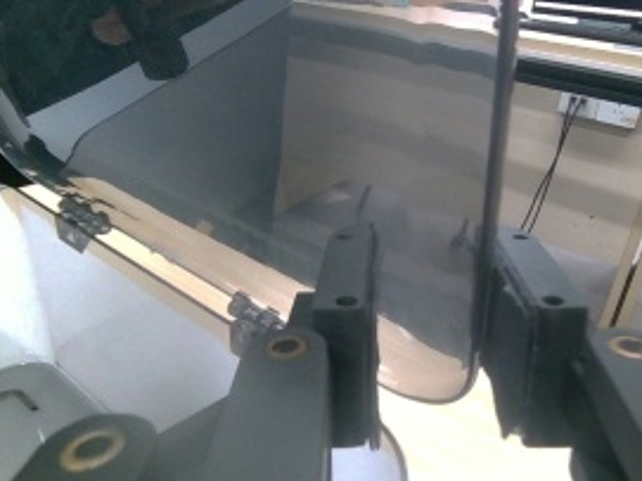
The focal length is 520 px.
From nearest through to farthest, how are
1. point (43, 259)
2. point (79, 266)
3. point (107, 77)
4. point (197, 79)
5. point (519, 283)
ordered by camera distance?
point (519, 283), point (197, 79), point (107, 77), point (79, 266), point (43, 259)

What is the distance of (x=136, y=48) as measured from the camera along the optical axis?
0.541 feet

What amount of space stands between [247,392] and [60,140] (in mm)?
187

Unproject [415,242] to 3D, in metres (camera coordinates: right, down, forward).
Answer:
(0.018, 0.000, 0.094)

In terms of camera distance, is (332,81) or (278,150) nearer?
(332,81)

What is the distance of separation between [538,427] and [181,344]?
0.444 feet

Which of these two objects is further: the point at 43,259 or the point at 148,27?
the point at 43,259

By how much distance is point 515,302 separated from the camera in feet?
0.25

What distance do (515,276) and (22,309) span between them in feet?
0.85

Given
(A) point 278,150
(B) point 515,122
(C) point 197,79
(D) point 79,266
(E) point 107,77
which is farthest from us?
(B) point 515,122

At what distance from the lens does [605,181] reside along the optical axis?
3.667ft

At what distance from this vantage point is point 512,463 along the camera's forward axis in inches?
9.68

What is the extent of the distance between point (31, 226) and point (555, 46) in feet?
3.79

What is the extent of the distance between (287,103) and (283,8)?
2.0 cm

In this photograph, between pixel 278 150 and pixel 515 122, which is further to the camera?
pixel 515 122

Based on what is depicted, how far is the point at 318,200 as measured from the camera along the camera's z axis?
0.12 m

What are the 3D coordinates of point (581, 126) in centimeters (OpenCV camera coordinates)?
(58.9, -25.8, 109.8)

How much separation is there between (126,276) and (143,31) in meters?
0.08

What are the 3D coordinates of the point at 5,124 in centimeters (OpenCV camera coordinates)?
(-12.8, -4.8, 22.7)

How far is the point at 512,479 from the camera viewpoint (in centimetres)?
23.8

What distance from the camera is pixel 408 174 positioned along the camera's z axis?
91 millimetres

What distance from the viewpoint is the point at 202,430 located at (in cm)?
6.3

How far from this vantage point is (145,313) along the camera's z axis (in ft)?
0.63
